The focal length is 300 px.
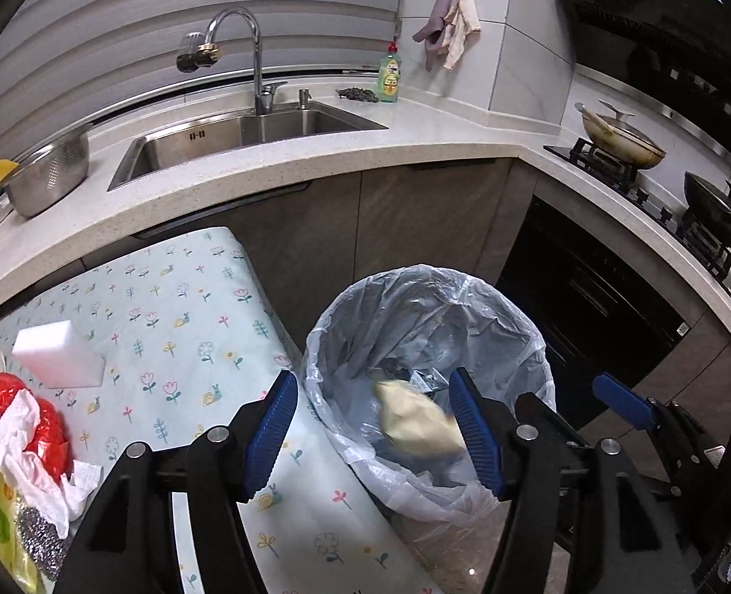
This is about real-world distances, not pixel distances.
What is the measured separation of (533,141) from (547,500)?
1006 millimetres

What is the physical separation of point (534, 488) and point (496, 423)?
0.030 metres

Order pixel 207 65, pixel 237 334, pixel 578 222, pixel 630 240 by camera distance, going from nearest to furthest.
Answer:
1. pixel 237 334
2. pixel 207 65
3. pixel 630 240
4. pixel 578 222

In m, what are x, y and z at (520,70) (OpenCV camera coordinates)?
(0.484, -0.712, 0.664)

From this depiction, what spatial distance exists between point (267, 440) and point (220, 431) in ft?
0.052

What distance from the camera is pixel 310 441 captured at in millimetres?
204

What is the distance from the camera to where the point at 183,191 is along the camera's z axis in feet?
1.139

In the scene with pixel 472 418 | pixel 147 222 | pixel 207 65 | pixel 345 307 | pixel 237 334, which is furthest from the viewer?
pixel 207 65

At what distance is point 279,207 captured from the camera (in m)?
0.471

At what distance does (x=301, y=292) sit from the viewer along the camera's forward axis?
24.92 inches

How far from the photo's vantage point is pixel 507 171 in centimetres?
75.3

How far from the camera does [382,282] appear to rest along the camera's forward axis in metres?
0.331

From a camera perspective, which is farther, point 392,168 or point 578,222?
point 578,222

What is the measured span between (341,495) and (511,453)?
6.06 inches

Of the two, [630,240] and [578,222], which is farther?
[578,222]

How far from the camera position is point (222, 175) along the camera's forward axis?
371 millimetres

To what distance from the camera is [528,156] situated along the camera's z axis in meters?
0.673

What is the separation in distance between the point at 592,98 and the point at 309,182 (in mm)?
1238

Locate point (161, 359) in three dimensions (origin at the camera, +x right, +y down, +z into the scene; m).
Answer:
(-0.193, 0.060, 0.237)

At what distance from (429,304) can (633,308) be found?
2.120ft

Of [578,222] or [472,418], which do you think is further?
[578,222]

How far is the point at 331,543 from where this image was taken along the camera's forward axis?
0.151 metres

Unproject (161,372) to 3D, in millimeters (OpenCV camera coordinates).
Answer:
(-187, 69, 227)
